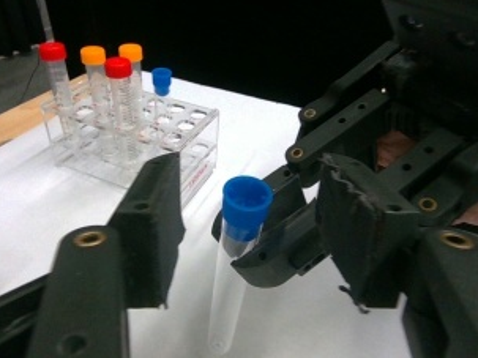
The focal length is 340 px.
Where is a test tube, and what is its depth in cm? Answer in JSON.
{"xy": [117, 63], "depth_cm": 27.1}
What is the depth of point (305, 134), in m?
0.16
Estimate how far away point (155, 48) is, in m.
1.26
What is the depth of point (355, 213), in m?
0.08
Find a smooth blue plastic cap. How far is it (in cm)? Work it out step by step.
Pixel: (248, 191)
Endpoints: (247, 177), (247, 240)
Size in pixels = 240 − 177 = 63 px
Actual size ≈ 2.2 cm
Depth = focal length × actual size / size in pixels = 340 × 2.2 / 63 = 11.9 cm
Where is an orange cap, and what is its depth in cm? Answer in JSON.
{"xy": [92, 54], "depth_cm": 30.8}
